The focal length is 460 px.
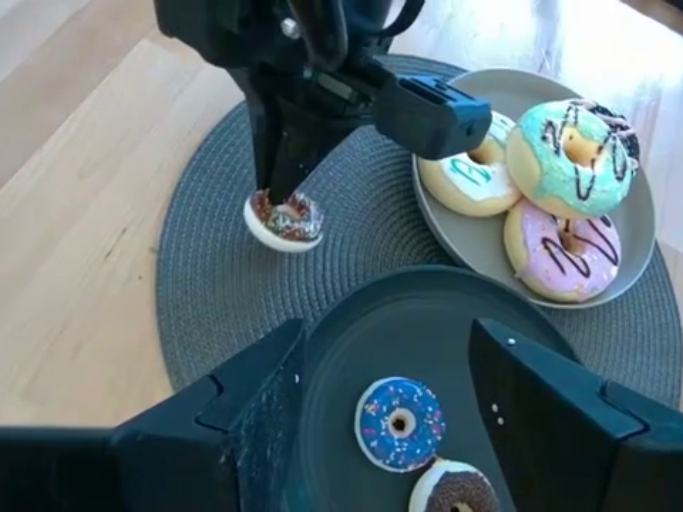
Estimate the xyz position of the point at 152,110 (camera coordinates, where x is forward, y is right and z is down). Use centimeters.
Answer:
(30.9, -12.8, -9.9)

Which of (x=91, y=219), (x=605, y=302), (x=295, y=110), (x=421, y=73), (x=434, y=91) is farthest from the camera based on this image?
(x=421, y=73)

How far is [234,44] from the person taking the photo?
0.557ft

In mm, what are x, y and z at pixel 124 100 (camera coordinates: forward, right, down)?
(307, -146, -105)

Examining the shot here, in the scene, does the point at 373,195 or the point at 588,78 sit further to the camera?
the point at 588,78

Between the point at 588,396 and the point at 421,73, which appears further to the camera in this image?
the point at 421,73

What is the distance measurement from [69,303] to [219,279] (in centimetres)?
8.4

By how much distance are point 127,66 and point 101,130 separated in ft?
0.180

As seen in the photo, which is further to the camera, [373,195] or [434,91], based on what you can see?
[373,195]

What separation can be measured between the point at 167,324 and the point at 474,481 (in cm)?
19.0

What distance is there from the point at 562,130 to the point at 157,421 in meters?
0.307

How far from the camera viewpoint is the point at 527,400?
0.077 meters

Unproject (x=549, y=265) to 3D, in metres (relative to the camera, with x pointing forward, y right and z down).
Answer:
(0.297, 0.133, 0.006)

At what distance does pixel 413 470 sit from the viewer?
0.842 feet

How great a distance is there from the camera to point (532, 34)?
0.429 m

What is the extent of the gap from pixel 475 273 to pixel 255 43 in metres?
0.188

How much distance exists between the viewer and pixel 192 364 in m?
0.257

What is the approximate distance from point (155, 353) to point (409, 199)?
0.195m

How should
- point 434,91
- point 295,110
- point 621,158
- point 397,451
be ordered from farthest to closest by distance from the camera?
point 621,158
point 397,451
point 295,110
point 434,91

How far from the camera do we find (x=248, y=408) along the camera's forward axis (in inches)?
2.56

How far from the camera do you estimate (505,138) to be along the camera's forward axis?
31.0cm

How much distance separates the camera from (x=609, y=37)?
17.95 inches

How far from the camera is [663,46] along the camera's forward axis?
18.57 inches
